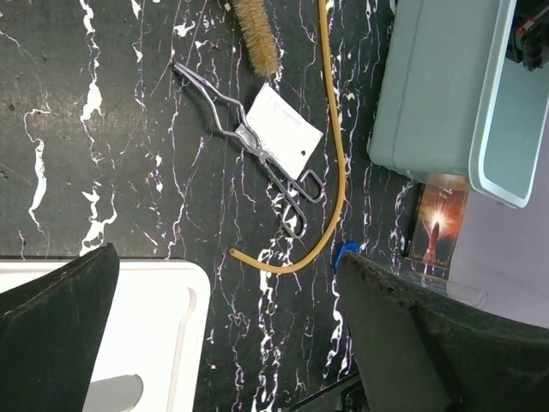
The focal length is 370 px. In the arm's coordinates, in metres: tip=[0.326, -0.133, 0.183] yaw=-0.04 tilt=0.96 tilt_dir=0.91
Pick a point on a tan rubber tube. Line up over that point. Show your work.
Tan rubber tube: pixel (278, 269)
Going straight down, the gripper lands at: (84, 207)
Offset right in the image ≈ 0.206 m
Offset up in the image ≈ -0.088 m
Image right, in the arm's axes = (cos(yaw), sin(yaw)) = (cos(-0.04), sin(-0.04)) = (0.999, -0.040)
Image up, in the arm's axes = (-sin(yaw), cos(yaw)) = (0.040, 0.999)
Move = offset right × image right + offset up × image up = 0.206 × (0.999, -0.040) + (-0.088) × (0.040, 0.999) = (0.202, -0.096) m
Target = tip + move = (0.326, -0.133) + (0.202, -0.096) = (0.528, -0.229) m
Length of the move = √(0.202² + (-0.096)²) = 0.224 m
Lined up before moving (within 0.02 m)? 0.224 ≥ 0.02, so no
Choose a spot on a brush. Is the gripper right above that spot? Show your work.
Brush: pixel (253, 36)
Going straight down, the gripper lands at: (84, 207)
Offset right in the image ≈ 0.150 m
Offset up in the image ≈ 0.145 m
Image right, in the arm's axes = (cos(yaw), sin(yaw)) = (cos(-0.04), sin(-0.04)) = (0.999, -0.040)
Image up, in the arm's axes = (-sin(yaw), cos(yaw)) = (0.040, 0.999)
Move = offset right × image right + offset up × image up = 0.150 × (0.999, -0.040) + 0.145 × (0.040, 0.999) = (0.156, 0.139) m
Target = tip + move = (0.326, -0.133) + (0.156, 0.139) = (0.482, 0.006) m
Length of the move = √(0.156² + 0.139²) = 0.209 m
Lined up (within 0.02 m)? 0.209 ≥ 0.02, so no
